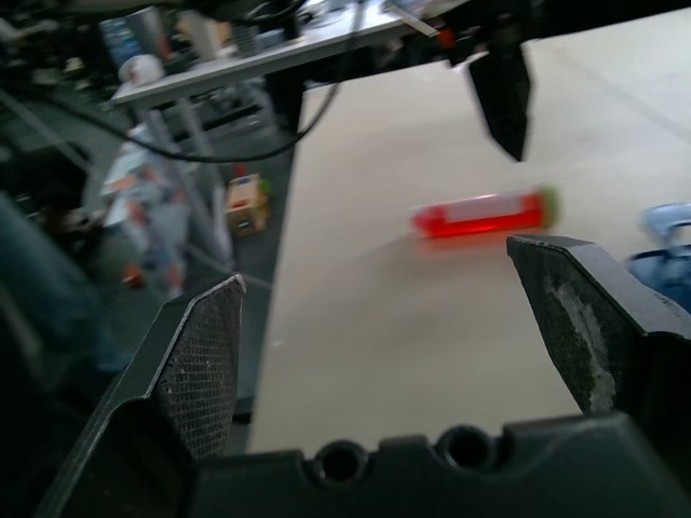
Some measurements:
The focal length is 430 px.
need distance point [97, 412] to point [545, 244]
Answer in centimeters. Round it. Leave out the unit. 8
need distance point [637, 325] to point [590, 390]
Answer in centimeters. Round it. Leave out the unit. 2
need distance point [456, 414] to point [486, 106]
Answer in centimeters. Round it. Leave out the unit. 19
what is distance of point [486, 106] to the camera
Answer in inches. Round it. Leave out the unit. 11
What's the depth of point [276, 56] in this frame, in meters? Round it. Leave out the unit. 1.11
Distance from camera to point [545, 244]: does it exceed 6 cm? Yes.
